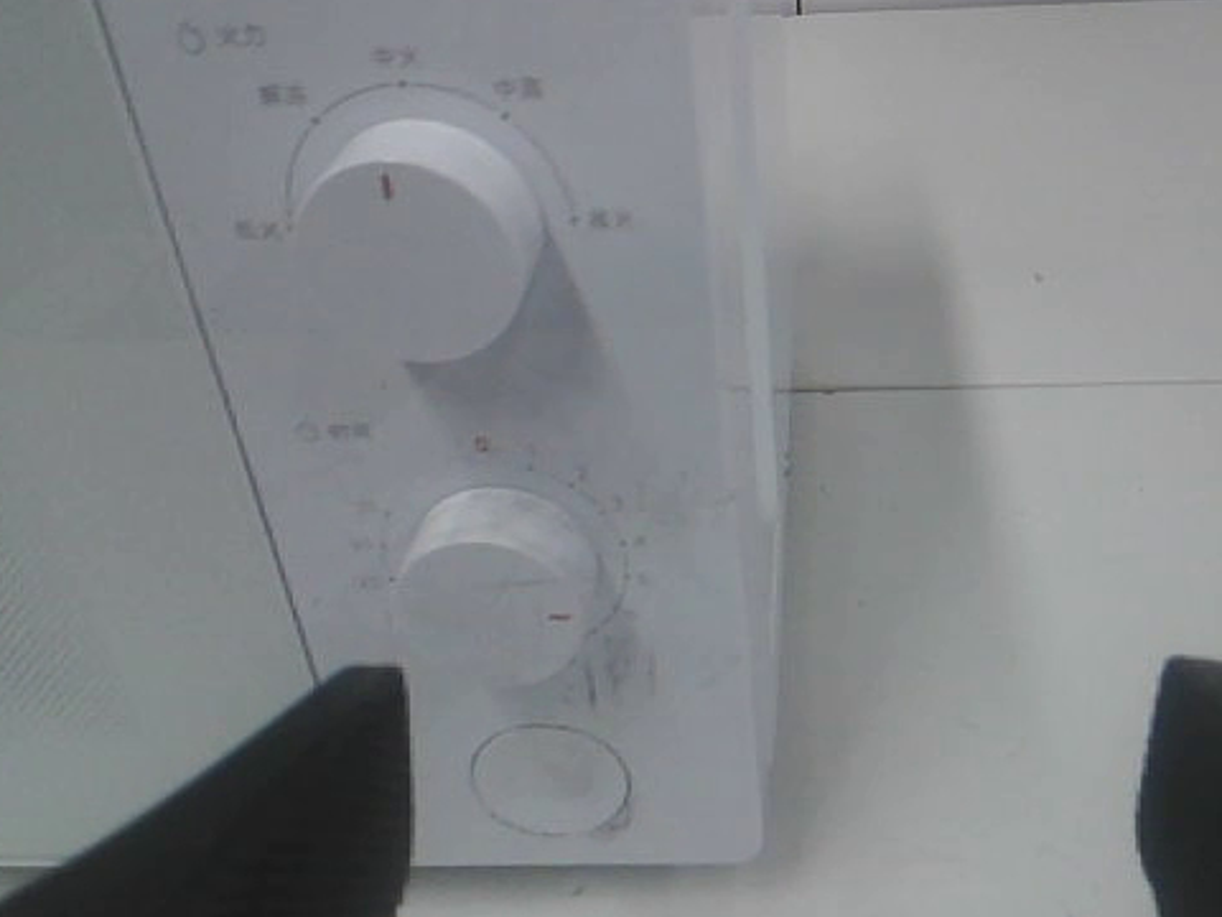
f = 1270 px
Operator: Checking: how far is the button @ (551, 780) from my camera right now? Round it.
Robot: 29 cm
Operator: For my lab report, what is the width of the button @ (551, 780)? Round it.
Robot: 4 cm
